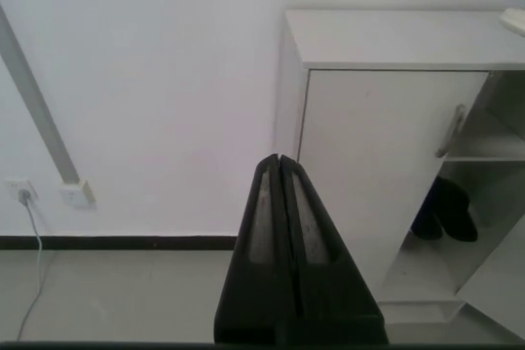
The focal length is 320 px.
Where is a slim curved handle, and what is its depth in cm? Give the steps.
Pixel: (454, 131)
Endpoints: (441, 157), (464, 106)
Span in the image = √((464 - 441)² + (157 - 106)²) = 56 px
Actual span ≈ 8.3 cm
Depth = focal length × actual span / span in the image = 320 × 8.3 / 56 = 47.4 cm
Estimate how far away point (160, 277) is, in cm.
101.0
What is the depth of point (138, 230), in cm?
102.1
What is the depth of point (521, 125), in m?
0.649
